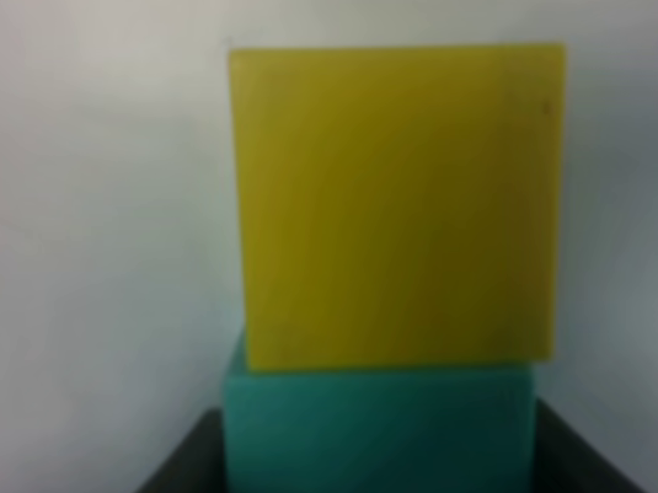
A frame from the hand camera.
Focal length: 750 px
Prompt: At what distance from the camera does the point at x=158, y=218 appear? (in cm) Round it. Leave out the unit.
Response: 13

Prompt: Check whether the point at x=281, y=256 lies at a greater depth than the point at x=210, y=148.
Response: nope

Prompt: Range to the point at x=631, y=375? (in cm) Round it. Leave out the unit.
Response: 14

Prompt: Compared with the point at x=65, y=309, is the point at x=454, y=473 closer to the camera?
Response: yep

